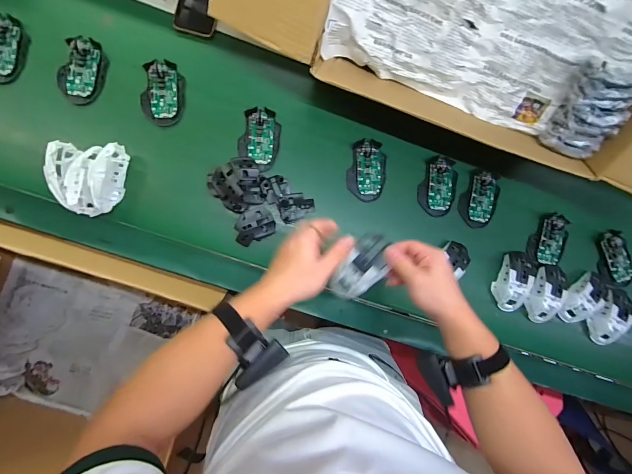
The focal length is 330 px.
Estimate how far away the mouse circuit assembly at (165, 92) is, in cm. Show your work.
Endpoints: (164, 59), (161, 127)
Physical span ≈ 12.3 cm
Apparent span = sqrt((164 - 161)^2 + (127 - 59)^2) = 68 px
Depth = focal length * physical span / apparent span = 330 * 12.3 / 68 = 59.7 cm
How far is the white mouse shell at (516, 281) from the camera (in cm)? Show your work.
Endpoints: (525, 253), (500, 310)
Physical span ≈ 12.1 cm
Apparent span = sqrt((525 - 500)^2 + (310 - 253)^2) = 62 px
Depth = focal length * physical span / apparent span = 330 * 12.1 / 62 = 64.4 cm
